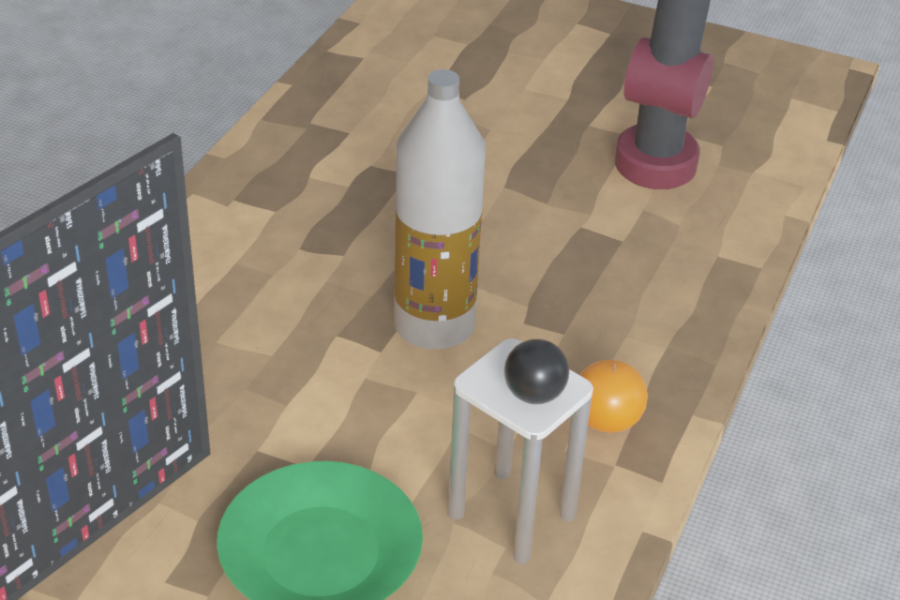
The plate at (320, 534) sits 1.46 meters from the camera.
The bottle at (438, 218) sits 1.55 meters from the camera.
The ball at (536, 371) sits 1.32 meters from the camera.
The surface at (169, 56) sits 3.24 meters from the camera.
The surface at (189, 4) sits 3.40 meters from the camera.
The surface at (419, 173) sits 1.52 meters from the camera.
